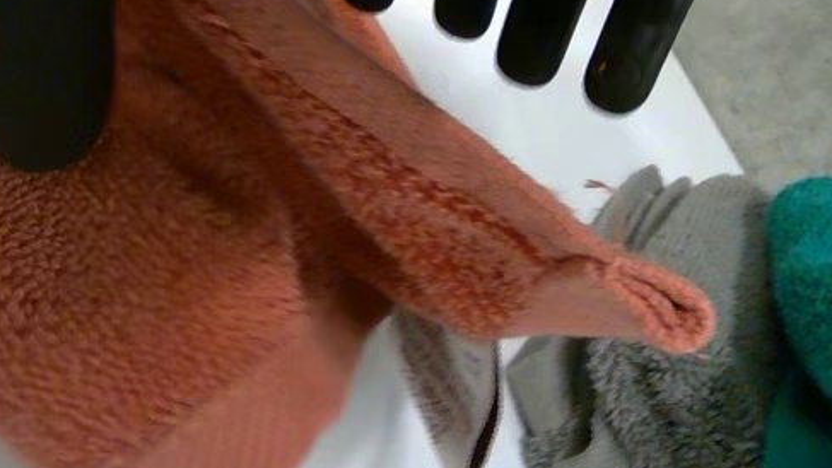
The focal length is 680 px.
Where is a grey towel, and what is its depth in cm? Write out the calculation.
Location: (643, 443)
Endpoints: (513, 365), (781, 365)
Size in the image = 781 − 513 = 268 px
Physical size ≈ 7.1 cm
Distance = focal length × physical size ÷ size in the image = 680 × 7.1 ÷ 268 = 18.0 cm
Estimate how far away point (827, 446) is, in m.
0.15
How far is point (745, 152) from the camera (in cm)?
55.1
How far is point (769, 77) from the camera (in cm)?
52.7
